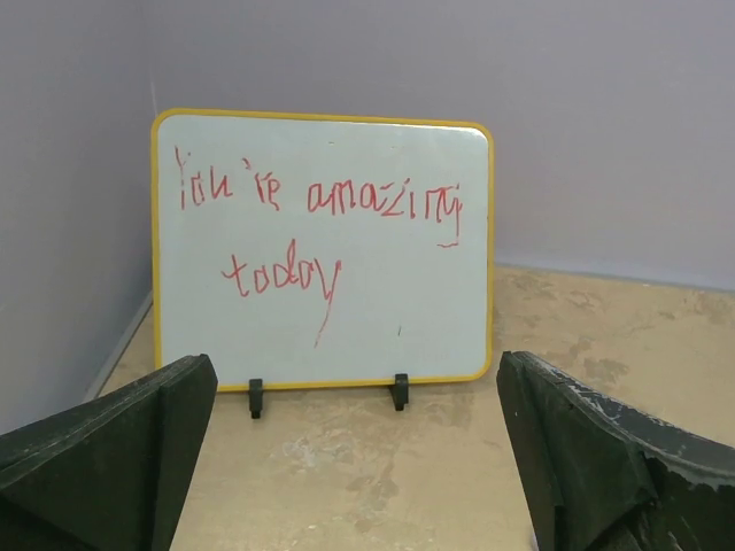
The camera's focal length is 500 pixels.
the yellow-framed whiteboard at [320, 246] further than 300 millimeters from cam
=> Yes.
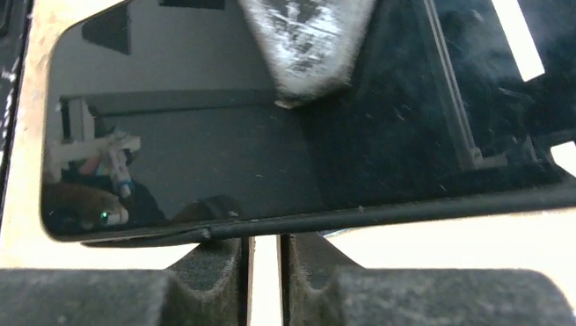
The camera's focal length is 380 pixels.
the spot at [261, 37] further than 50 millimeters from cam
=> Yes.
